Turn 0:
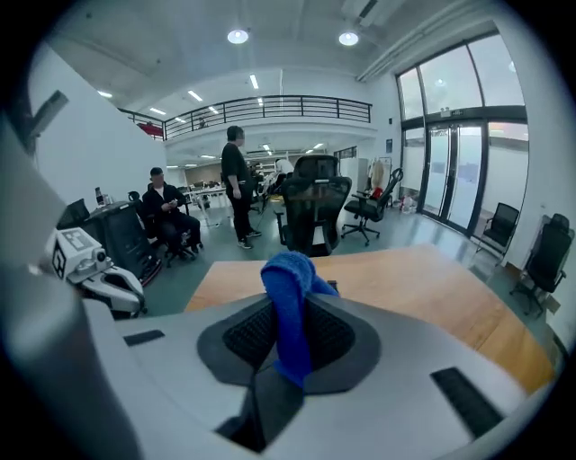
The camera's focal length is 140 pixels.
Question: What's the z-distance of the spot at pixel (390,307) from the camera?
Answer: About 0.9 feet.

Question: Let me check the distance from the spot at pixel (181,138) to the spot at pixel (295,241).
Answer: ~18.7 feet

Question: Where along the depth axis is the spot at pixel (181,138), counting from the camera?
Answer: It's about 11.9 feet away.

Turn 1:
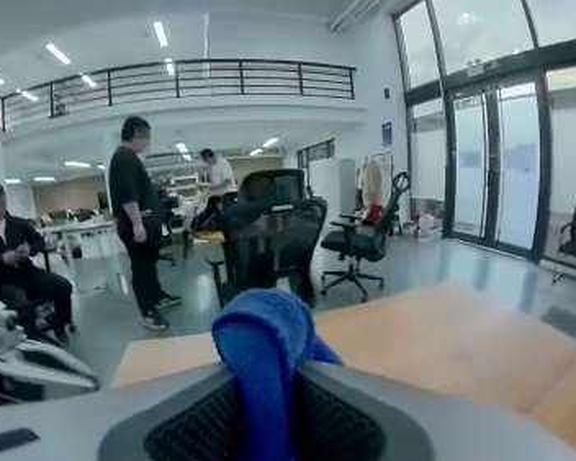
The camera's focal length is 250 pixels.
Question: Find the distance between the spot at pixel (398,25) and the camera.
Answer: 13.5 feet or so.

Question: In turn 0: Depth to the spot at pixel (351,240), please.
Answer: Depth: 6.6 feet.

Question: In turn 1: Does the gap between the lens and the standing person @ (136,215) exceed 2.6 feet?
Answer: yes

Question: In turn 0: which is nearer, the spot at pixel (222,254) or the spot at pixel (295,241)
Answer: The spot at pixel (295,241) is the nearer one.

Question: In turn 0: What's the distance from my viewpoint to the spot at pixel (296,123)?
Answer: About 12.8 feet.

